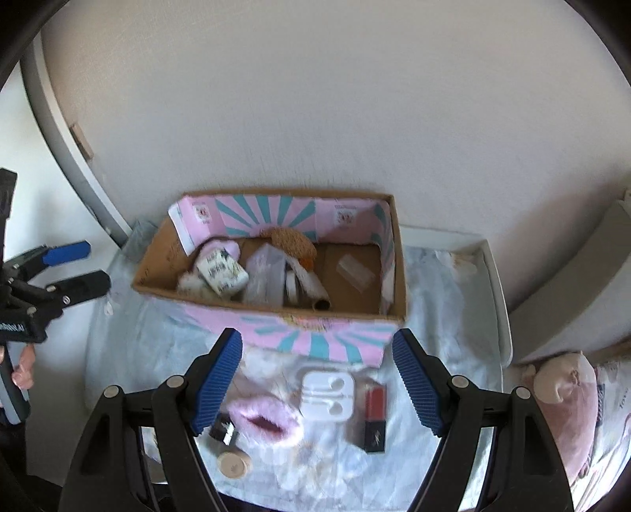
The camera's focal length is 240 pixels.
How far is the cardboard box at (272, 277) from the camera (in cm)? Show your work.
Real size: about 19.4 cm
Opposite edges: (263, 346), (284, 189)
Size in pixels = sqrt((284 - 263)^2 + (346 - 189)^2) = 158 px
Depth = focal length * real size / size in pixels = 240 * 19.4 / 158 = 29.5 cm
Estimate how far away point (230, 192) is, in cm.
30.4
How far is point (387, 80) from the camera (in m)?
0.181
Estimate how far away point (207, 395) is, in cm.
7.0
